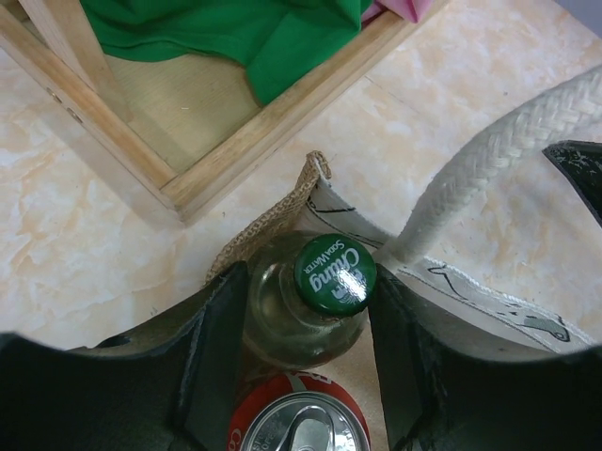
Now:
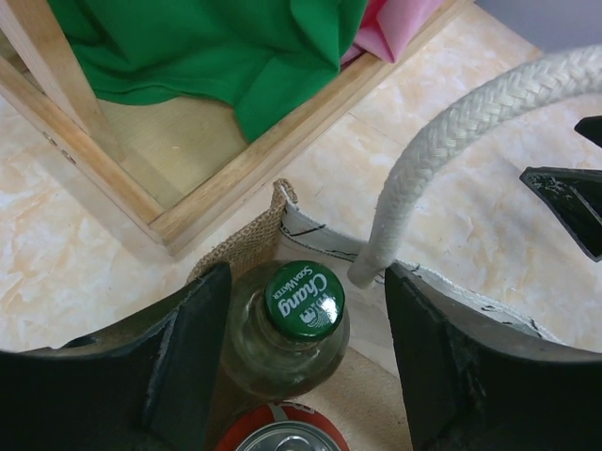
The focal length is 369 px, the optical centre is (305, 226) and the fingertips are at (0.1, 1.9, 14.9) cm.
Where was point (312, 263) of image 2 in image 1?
[343, 237]
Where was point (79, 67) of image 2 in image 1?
[85, 17]
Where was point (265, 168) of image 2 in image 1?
[279, 133]
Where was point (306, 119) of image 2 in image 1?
[322, 82]
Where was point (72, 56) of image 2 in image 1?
[78, 5]
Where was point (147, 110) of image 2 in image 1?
[154, 67]
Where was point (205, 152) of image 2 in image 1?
[215, 114]
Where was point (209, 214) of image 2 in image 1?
[221, 179]
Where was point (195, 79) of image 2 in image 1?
[204, 34]
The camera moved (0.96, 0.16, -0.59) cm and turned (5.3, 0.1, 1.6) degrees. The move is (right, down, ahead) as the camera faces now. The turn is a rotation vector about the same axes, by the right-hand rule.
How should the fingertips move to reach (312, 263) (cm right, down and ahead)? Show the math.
In image 1: (343, 237)
Lens distortion: small
With the camera's turn undone = (343, 237) rotated by (-5.3, -0.1, -1.6) degrees = (343, 270)
Parallax in x = 343 - 312 = 31 px
Pixels from centre = 343 - 305 = 38 px
Depth = (focal length * move right - pixels from centre * move ahead) / parallax = (369 * 0.96 - 38 * (-0.59)) / 31 = (354.24 - (-22.42)) / 31 = 376.66 / 31 = 12.2 cm
Right of the camera = (x - centre x) * depth / focal length = (312 - 305) * 12.2 / 369 = 0.2 cm
Down from the camera = (y - centre y) * depth / focal length = (263 - 226) * 12.2 / 369 = 1.2 cm
Offset = (right, down, depth) - fingertips = (0.2, 1.2, 12.2) - (0.1, 1.9, 14.9) = (0.1, -0.7, -2.7) cm
Between the fingers? no
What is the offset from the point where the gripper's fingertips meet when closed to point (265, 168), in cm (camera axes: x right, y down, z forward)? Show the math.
In image 1: (279, 133)
Lens distortion: small
With the camera's turn undone = (279, 133) rotated by (-5.3, -0.1, -1.6) degrees = (277, 169)
Parallax in x = 277 - 265 = 12 px
Pixels from centre = 277 - 305 = -28 px
Depth = (focal length * move right - pixels from centre * move ahead) / parallax = (369 * 0.96 - (-28) * (-0.59)) / 12 = (354.24 - 16.52) / 12 = 337.72 / 12 = 28.1 cm
Right of the camera = (x - centre x) * depth / focal length = (265 - 305) * 28.1 / 369 = -3.0 cm
Down from the camera = (y - centre y) * depth / focal length = (168 - 226) * 28.1 / 369 = -4.4 cm
Offset = (right, down, depth) - fingertips = (-3.0, -4.4, 28.1) - (0.1, 1.9, 14.9) = (-3.1, -6.3, 13.2) cm
Between the fingers? no
